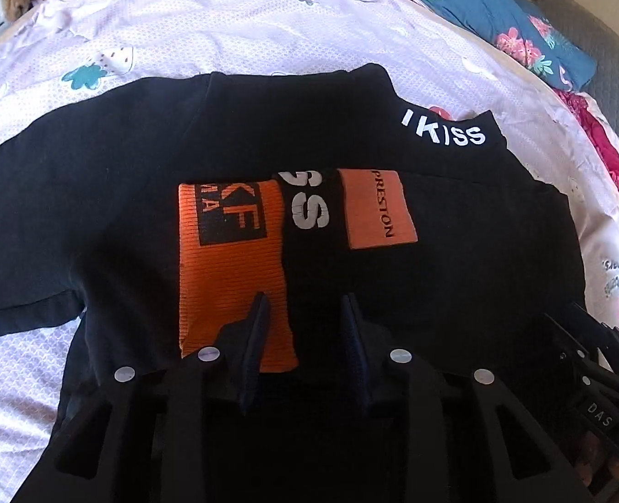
distance from camera to point column 103, row 343 (inches)?
3.3 inches

camera to point column 258, row 280 distance pls
Report lengths in inches.
4.6 inches

need distance point column 405, row 201 to point column 258, row 280
Report lengths in inches.
3.8 inches

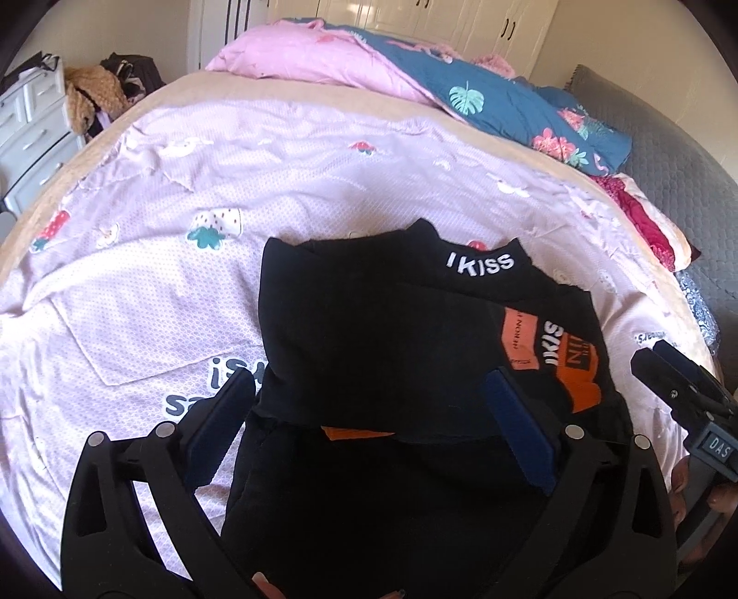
distance from camera to point column 485, row 67 (inches)?
35.3 inches

camera to point column 385, row 98 distance pls
Report lengths in inches.
28.9 inches

need distance point column 320, row 155 to point column 385, row 98
Report lengths in inches.
22.1 inches

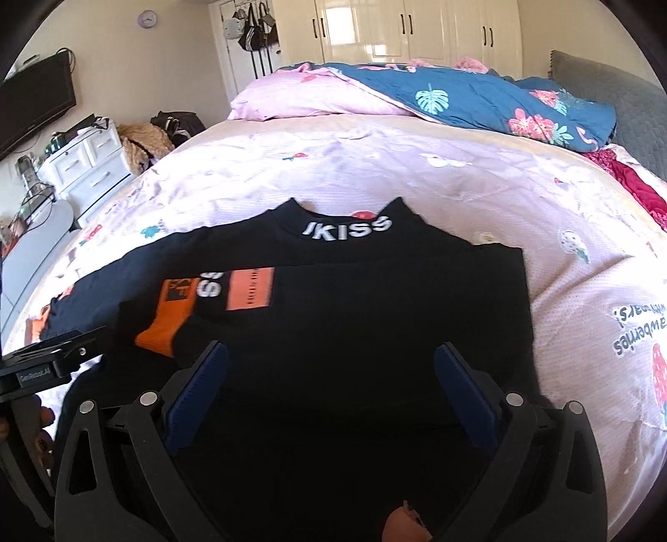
distance from camera to point column 382, row 378 (inches)?
6.0 inches

camera to point column 188, row 165 distance pls
Report lengths in inches.
20.1 inches

need distance point column 384, row 446 to point column 254, row 62
Report lengths in inches.
140.7 inches

